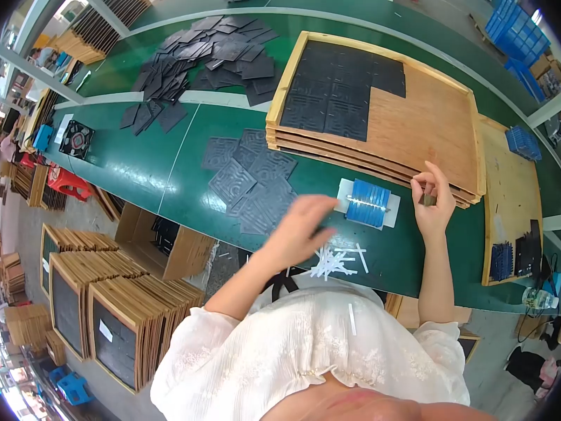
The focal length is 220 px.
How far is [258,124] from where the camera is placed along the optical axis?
446 mm

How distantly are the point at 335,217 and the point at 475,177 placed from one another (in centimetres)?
34.6

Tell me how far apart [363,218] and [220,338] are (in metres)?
0.325

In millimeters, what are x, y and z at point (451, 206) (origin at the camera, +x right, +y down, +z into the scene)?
(282, -6, 271)

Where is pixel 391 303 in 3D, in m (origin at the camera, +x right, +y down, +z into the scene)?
(0.474, 0.395, 0.769)

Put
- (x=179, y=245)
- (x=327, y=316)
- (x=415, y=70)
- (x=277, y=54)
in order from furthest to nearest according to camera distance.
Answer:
1. (x=179, y=245)
2. (x=277, y=54)
3. (x=415, y=70)
4. (x=327, y=316)

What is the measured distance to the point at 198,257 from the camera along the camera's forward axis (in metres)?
1.039

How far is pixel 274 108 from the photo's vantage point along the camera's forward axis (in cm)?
36.2

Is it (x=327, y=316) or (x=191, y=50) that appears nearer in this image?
(x=327, y=316)

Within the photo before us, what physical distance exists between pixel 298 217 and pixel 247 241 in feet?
0.527

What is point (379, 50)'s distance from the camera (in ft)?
1.194

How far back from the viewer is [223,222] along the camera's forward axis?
17.38 inches

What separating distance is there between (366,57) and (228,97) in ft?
1.149

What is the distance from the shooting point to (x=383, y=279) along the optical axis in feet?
1.274

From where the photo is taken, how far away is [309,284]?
46.6 centimetres

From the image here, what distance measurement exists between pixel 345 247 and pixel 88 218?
1938 mm

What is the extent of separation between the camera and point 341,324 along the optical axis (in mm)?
271

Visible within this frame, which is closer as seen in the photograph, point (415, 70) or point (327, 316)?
point (327, 316)

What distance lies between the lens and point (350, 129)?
1.172 feet

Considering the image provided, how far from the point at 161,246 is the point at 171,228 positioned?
137 mm

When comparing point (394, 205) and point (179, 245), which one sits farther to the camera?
point (179, 245)

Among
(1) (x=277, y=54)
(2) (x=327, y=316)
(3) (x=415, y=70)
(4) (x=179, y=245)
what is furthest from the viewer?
(4) (x=179, y=245)

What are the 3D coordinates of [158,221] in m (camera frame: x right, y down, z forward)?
(-0.730, 0.070, 1.147)
